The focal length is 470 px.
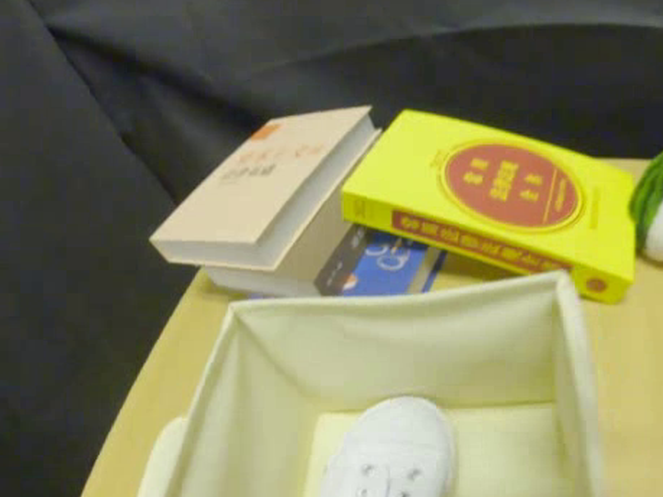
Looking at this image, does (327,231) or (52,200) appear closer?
(327,231)

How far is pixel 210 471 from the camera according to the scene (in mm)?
224

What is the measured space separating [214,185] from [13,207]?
0.413 meters

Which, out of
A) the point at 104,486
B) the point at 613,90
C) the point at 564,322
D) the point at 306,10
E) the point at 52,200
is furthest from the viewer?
the point at 52,200

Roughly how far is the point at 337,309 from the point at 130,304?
71.0 centimetres

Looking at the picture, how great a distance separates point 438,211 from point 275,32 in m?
0.483

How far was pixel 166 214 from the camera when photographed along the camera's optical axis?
0.930m

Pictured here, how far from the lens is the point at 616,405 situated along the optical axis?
0.281 meters

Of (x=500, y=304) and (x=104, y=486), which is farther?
(x=104, y=486)

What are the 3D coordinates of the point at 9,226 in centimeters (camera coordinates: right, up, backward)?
(-54.7, 7.8, -65.2)

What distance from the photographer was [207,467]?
0.728 ft

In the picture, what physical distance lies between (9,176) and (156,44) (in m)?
0.355

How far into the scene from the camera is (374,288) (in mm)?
425

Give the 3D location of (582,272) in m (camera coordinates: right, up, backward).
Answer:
(0.208, -0.015, -0.349)

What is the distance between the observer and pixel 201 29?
680 millimetres

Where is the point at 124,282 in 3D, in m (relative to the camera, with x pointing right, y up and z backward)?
(-0.402, -0.058, -0.844)

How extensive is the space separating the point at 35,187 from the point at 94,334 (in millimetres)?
335

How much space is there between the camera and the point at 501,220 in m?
0.384

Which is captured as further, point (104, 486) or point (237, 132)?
point (237, 132)

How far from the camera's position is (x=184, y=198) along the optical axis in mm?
932

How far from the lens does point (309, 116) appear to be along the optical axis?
2.089 ft

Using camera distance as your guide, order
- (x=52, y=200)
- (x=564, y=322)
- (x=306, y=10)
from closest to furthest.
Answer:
(x=564, y=322) → (x=306, y=10) → (x=52, y=200)

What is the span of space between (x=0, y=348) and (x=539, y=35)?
98.4 centimetres
